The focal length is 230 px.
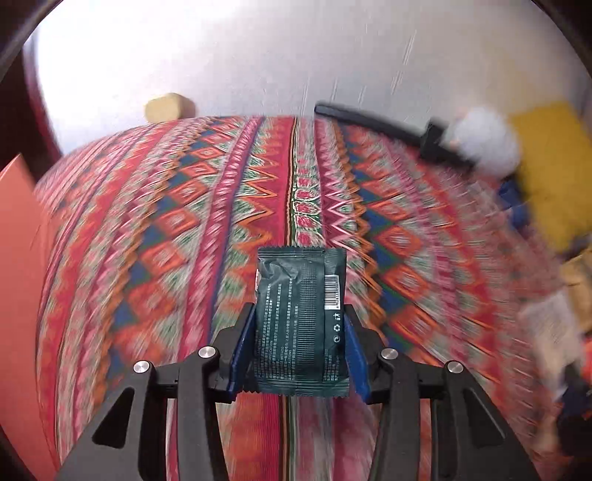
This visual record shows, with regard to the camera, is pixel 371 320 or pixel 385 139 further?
pixel 385 139

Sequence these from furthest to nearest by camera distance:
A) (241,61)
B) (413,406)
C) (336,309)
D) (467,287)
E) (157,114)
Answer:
(157,114) → (241,61) → (467,287) → (336,309) → (413,406)

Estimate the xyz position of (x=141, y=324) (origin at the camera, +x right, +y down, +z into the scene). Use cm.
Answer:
(-12.6, 5.9, 14.6)

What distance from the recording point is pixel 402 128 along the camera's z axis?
32.8 centimetres

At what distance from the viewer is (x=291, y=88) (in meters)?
0.361

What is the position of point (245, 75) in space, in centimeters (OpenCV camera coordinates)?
(-9.9, -33.8, 33.5)

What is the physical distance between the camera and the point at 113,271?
0.166m

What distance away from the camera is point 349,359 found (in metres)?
0.090

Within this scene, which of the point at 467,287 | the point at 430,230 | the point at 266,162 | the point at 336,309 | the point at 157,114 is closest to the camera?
the point at 336,309

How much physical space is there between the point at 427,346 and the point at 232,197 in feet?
0.767

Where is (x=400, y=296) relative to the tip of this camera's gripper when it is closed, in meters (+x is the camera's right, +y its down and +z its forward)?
(0.089, 0.004, 0.048)

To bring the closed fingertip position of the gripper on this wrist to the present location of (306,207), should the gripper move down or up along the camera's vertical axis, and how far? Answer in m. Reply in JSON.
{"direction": "up", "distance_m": 0.078}

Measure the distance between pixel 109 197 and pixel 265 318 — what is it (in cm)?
27.8

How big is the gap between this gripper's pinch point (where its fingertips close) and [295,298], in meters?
0.022

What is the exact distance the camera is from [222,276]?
6.96 inches

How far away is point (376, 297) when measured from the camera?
6.93 inches

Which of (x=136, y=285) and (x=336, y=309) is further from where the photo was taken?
(x=136, y=285)

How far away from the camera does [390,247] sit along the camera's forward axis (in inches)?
8.14

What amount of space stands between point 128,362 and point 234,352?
0.127m

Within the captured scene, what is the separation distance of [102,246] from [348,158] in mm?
322

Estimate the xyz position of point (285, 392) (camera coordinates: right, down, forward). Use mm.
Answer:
(-6, 68, 94)

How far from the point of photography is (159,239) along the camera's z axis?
191mm

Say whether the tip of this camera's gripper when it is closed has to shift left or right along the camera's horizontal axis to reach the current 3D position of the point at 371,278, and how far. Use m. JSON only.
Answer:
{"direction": "right", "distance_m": 0.063}

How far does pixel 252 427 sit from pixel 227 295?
0.101 metres

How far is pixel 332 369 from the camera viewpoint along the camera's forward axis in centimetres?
9.6

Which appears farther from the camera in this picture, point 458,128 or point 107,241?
point 458,128
